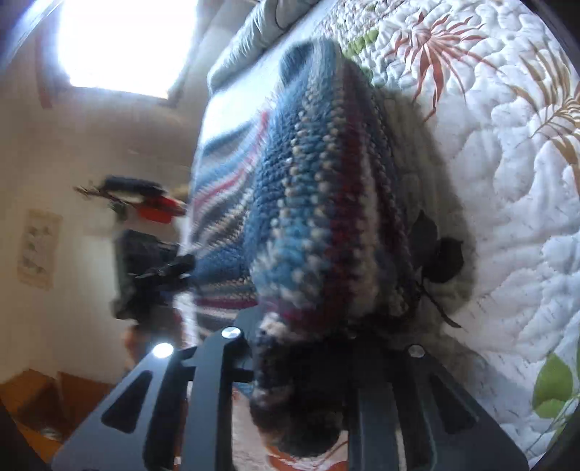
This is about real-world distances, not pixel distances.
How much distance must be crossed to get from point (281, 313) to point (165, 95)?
8.061 feet

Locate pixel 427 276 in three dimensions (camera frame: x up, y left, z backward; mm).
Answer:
(-21, -73, -102)

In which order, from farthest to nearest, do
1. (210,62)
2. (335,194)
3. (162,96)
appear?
1. (162,96)
2. (210,62)
3. (335,194)

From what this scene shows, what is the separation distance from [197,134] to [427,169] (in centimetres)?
263.7

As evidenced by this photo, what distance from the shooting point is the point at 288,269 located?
83 millimetres

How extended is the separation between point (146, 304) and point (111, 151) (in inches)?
115.08

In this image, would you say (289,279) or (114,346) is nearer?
(289,279)

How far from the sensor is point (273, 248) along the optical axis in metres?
0.088

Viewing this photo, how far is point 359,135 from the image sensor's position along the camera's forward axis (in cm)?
9.4

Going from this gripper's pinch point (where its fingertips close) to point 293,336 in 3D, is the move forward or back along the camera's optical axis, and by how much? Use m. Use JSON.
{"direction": "back", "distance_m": 0.050}

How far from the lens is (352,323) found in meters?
0.087

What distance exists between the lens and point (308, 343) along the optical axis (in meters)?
0.082

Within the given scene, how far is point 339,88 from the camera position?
9.5cm

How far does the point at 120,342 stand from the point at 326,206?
2825 millimetres

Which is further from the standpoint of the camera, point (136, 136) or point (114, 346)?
point (136, 136)

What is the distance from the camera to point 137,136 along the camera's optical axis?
2.007 metres

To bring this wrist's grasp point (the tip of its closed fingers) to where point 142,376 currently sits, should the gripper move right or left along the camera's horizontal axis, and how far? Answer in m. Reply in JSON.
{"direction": "left", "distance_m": 0.055}

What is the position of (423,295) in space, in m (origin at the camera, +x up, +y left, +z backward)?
(-0.031, -0.071, -0.102)

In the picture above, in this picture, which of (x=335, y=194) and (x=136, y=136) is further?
(x=136, y=136)

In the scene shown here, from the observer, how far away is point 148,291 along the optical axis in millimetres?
221

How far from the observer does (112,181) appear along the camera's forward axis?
1633 mm

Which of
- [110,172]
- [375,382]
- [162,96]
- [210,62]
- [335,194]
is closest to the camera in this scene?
[375,382]

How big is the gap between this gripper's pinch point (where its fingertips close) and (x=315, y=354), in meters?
0.049

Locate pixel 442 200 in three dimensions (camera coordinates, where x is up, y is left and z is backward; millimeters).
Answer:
(22, -86, -104)

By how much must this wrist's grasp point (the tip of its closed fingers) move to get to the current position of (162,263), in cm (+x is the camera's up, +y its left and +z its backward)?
(0.4, 16.5, -12.1)

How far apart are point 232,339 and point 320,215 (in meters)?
0.062
